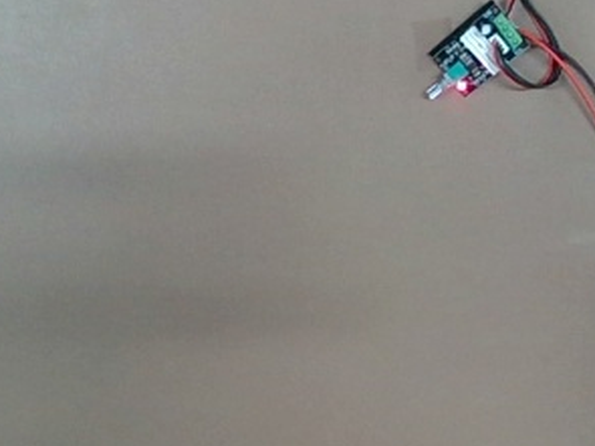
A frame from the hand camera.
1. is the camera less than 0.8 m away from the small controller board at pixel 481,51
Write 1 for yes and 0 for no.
1
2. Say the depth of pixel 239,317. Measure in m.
0.524
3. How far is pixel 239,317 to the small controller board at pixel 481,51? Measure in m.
0.231
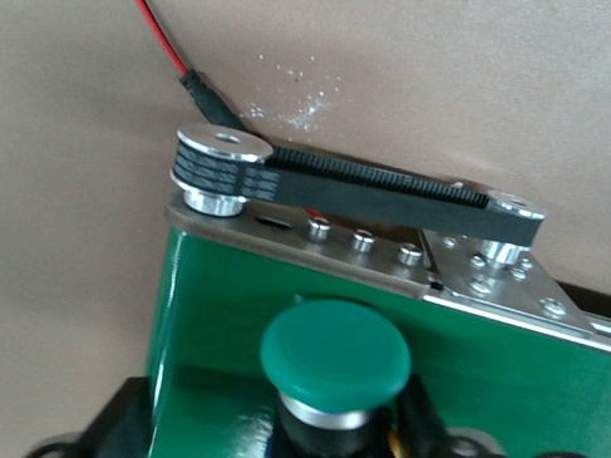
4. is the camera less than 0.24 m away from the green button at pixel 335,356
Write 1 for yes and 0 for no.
1
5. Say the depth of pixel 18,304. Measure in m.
0.239
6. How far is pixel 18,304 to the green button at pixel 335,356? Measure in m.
0.185
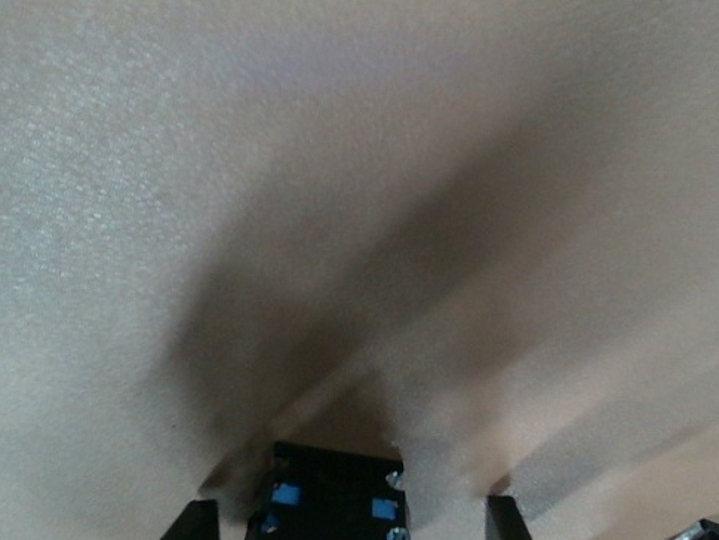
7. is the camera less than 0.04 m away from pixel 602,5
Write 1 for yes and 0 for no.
0
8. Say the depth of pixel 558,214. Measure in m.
0.103
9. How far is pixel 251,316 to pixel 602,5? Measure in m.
0.082
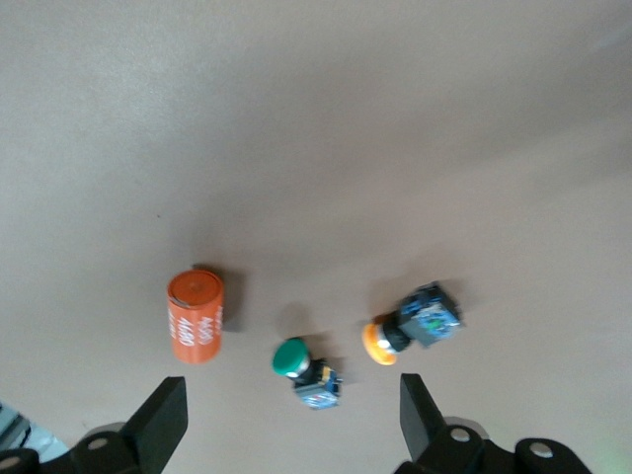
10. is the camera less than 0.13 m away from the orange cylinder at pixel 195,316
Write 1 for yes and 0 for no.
0
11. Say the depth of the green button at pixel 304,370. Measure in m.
0.362
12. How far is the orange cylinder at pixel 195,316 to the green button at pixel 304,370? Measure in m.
0.117
